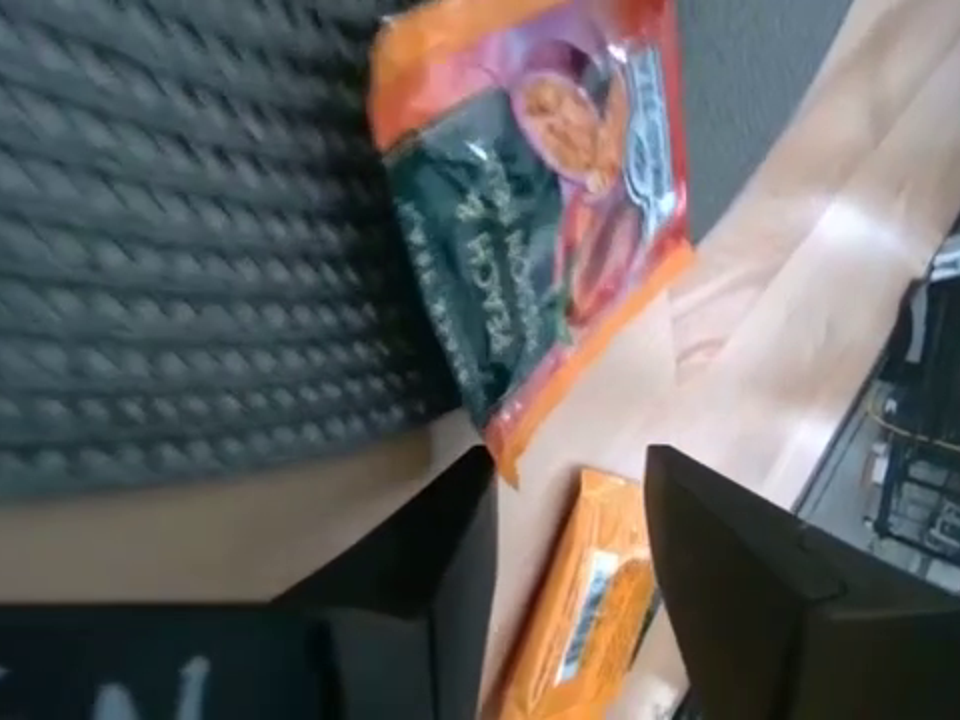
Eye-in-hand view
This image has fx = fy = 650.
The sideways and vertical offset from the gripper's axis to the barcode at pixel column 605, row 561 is 1.1 cm right and 4.2 cm down.
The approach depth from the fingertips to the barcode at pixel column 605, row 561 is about 3.4 cm.
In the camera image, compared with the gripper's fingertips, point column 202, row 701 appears lower.
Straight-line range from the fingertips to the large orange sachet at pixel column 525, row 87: 6.2 cm.
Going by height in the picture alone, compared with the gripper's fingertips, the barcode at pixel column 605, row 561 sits lower.
